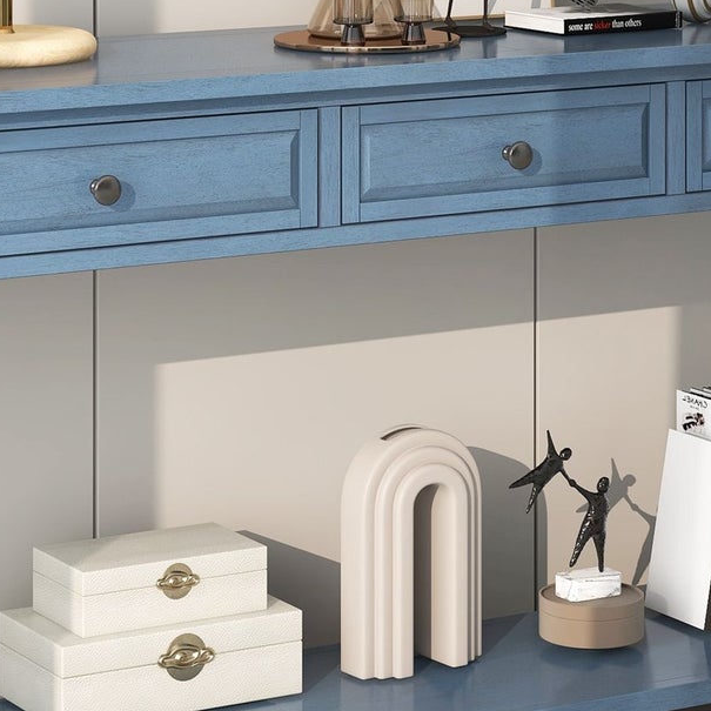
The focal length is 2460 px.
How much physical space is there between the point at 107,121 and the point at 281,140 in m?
0.21

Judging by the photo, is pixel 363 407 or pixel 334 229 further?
pixel 363 407

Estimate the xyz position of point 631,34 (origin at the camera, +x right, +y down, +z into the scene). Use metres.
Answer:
(0.35, -0.40, 3.08)

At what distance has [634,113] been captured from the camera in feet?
9.73

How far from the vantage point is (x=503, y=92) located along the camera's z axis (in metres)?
2.88

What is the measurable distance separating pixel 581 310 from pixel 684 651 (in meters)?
0.53

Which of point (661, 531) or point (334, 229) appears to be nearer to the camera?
point (334, 229)

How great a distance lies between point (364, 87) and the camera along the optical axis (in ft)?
9.07

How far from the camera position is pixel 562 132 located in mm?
2926

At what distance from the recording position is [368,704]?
306 centimetres

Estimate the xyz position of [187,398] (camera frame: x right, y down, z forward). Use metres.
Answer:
(-0.22, 0.06, 3.24)

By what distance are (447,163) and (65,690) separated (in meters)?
0.77

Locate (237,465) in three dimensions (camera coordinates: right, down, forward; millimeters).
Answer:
(-157, 147, 3289)

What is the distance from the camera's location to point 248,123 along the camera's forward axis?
107 inches

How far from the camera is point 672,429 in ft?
11.5

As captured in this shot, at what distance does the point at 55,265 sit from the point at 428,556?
0.79 meters

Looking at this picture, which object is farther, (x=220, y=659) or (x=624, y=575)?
(x=624, y=575)

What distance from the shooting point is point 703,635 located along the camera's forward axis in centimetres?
333

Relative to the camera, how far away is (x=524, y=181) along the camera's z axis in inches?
115

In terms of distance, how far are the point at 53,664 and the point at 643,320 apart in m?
1.08

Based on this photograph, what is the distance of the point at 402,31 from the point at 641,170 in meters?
0.34
